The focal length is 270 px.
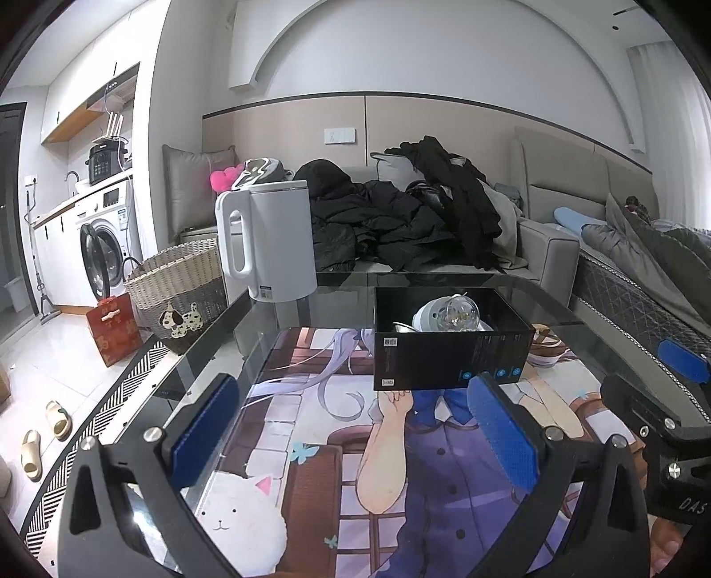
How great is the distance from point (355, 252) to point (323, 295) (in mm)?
400

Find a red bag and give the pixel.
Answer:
[113,329]

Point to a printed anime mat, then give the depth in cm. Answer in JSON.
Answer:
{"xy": [338, 445], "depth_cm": 21.0}

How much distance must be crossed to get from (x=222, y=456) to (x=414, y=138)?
1.568 metres

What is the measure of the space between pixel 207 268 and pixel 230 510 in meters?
0.999

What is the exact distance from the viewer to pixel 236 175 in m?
1.196

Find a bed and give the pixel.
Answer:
(645, 276)

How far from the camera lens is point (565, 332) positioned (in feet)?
1.160

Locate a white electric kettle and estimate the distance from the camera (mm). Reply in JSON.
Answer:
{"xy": [267, 240], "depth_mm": 457}

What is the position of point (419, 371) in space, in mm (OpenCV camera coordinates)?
(67, 77, 263)

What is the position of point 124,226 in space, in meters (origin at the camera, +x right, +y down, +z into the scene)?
(-1.146, -0.344, 0.971)

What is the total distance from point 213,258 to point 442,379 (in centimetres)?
99.9

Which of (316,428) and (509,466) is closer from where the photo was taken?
(509,466)

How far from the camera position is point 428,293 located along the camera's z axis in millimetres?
350

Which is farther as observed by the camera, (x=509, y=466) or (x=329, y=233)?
(x=329, y=233)

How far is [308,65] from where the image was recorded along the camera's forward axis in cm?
116.6

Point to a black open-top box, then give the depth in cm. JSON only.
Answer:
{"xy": [449, 351], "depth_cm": 25.3}

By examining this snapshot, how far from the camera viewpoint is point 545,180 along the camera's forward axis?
3.903 ft

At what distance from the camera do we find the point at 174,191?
106.7 cm

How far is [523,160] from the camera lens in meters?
1.178

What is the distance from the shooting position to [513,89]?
1120mm

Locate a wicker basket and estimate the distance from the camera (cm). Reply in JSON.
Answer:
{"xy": [178, 289], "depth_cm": 89.7}
